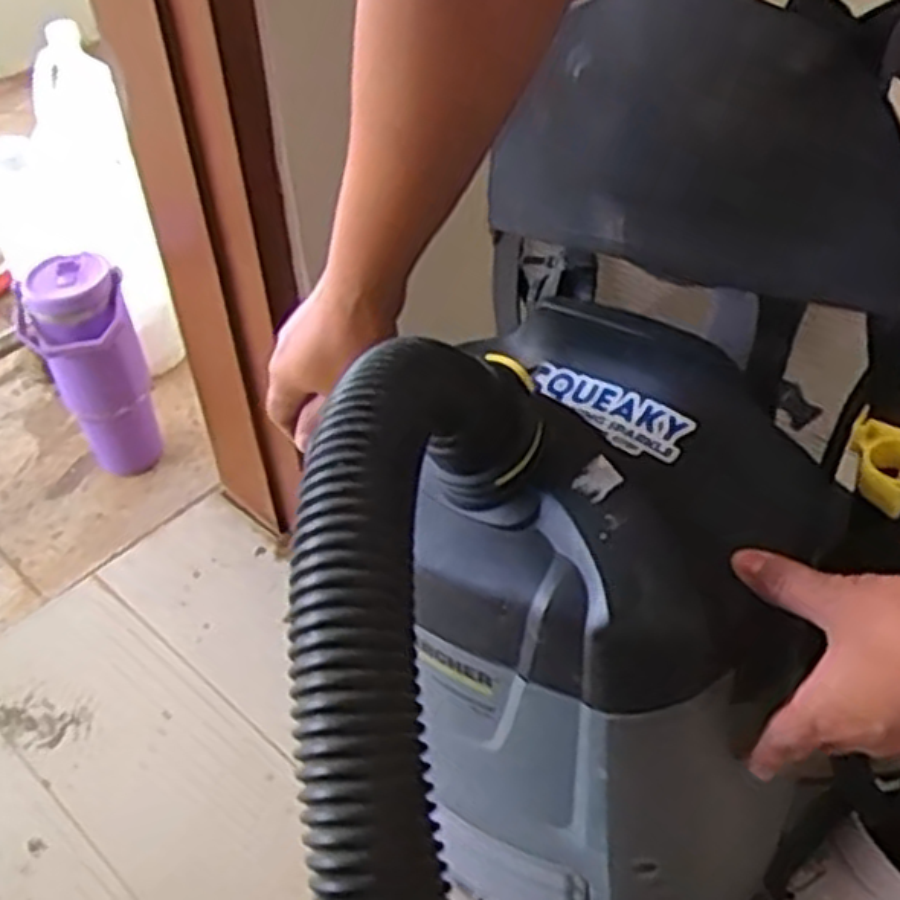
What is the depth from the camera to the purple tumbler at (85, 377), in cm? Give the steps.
Edge pixels: (57, 255), (121, 476)
Actual span across the view ≈ 23.0 cm
Span in the image = √((121 - 57)² + (476 - 255)²) = 230 px
Focal length ≈ 990 px
Distance = focal length · actual span / span in the image = 990 · 23.0 / 230 = 99.0 cm
